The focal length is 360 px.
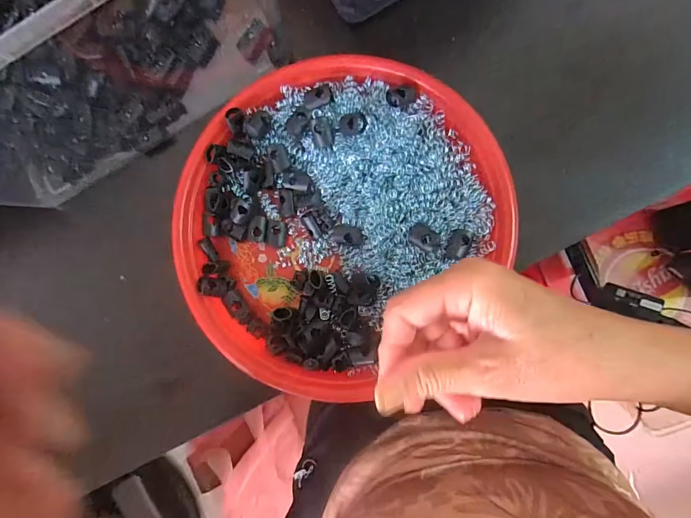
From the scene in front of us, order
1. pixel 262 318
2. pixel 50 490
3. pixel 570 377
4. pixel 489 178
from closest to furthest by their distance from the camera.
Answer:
1. pixel 50 490
2. pixel 570 377
3. pixel 489 178
4. pixel 262 318

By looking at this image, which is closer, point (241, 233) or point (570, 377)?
point (570, 377)

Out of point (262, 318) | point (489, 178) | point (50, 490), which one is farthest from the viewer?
point (262, 318)

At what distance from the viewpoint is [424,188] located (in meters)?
0.256

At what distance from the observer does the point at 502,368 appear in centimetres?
16.4

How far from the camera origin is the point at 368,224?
25.8 cm

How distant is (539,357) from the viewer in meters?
0.159

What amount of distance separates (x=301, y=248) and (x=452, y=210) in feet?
0.374

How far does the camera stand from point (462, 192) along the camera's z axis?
25.3cm

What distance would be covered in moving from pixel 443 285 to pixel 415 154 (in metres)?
0.116

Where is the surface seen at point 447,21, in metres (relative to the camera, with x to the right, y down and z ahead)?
(0.108, -0.251, 0.382)

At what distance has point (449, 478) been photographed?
28.8 centimetres

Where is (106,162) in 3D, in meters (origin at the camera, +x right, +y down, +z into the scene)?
(-0.202, -0.082, 0.305)

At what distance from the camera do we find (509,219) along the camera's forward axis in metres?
0.241

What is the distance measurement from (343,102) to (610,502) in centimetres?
35.7

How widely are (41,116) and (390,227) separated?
1.011ft

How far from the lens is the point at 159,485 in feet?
1.848

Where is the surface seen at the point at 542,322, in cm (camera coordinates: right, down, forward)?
(8.8, 2.8, 16.1)

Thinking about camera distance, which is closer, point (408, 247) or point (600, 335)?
point (600, 335)

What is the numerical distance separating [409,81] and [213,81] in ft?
0.541

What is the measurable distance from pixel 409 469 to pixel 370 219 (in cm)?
22.4

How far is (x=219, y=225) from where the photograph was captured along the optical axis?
0.285 meters

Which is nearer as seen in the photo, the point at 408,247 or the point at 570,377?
the point at 570,377
